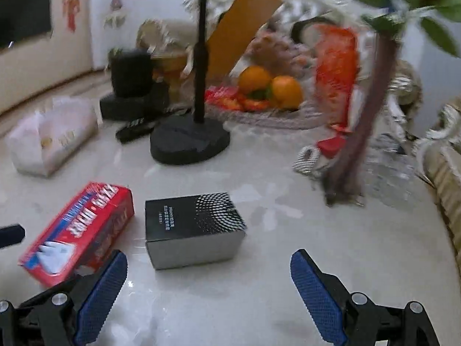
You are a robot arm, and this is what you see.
To bring the vase at (340, 178) to the horizontal middle of the image, push it to the left.
Measured against the vase at (340, 178), the grey box at (201, 228) falls to the left in the image.
Along the camera's depth axis, the vase at (340, 178) relative to the grey box at (201, 228) is farther.
